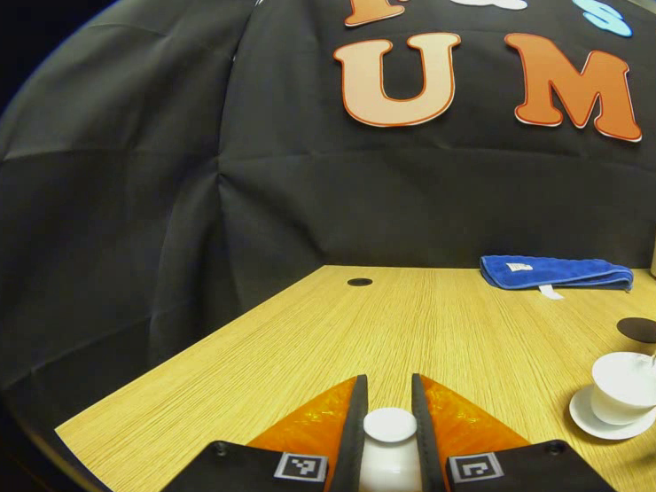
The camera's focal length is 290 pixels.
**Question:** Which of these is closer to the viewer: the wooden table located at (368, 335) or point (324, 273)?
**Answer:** wooden table located at (368, 335)

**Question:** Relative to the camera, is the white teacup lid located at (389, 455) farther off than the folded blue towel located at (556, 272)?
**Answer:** No.

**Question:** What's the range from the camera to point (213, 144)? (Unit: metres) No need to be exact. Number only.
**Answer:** 0.66

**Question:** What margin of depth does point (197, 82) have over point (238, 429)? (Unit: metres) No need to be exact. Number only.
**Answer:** 0.37

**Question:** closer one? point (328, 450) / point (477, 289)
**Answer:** point (328, 450)

